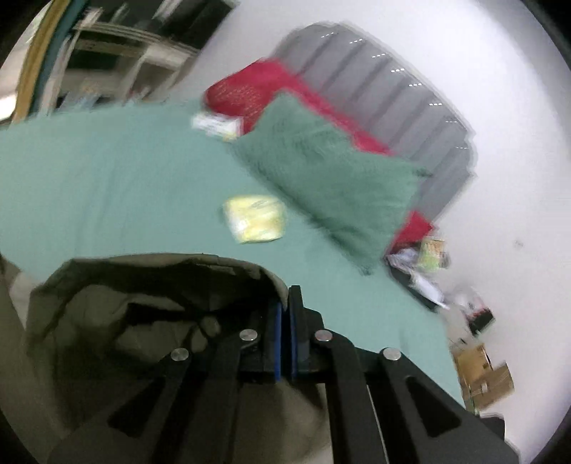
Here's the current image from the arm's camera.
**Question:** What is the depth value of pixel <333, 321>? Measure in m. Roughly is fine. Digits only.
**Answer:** 0.35

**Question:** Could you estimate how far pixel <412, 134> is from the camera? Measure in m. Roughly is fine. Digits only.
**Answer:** 0.99

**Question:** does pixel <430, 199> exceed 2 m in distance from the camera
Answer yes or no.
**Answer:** no

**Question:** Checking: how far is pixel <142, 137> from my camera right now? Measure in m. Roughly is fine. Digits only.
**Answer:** 0.39

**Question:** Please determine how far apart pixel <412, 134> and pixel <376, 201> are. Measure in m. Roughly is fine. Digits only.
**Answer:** 0.79

